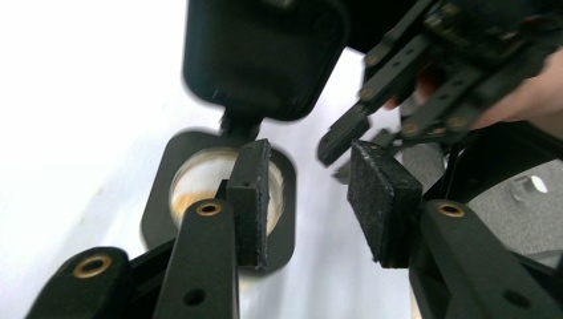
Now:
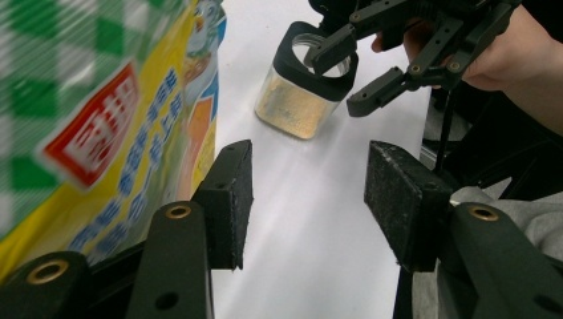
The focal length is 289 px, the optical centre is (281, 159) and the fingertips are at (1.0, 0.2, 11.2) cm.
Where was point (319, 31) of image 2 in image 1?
[224, 139]
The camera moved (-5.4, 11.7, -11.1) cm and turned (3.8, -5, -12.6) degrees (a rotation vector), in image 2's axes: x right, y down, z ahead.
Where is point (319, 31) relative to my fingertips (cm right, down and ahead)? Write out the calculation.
In image 1: (224, 139)
Lens distortion: small
Corrected for the turn = (224, 139) rotated by (-3.8, 5, 12.6) degrees = (253, 149)
Shift in y = 149 - 31 = 118 px
Pixels from centre = 149 - 159 = -10 px
Depth = (focal length * move down - pixels from centre * move ahead) / shift = (289 * 11.7 - (-10) * (-11.1)) / 118 = (3381.3 - 111) / 118 = 3270.3 / 118 = 27.7 cm
Right of the camera = (x - centre x) * depth / focal length = (319 - 281) * 27.7 / 289 = 3.6 cm
Down from the camera = (y - centre y) * depth / focal length = (31 - 159) * 27.7 / 289 = -12.3 cm
Offset = (right, down, depth) - fingertips = (3.6, -12.3, 27.7) - (1.0, 0.2, 11.2) = (2.6, -12.5, 16.5) cm
Between the fingers? no
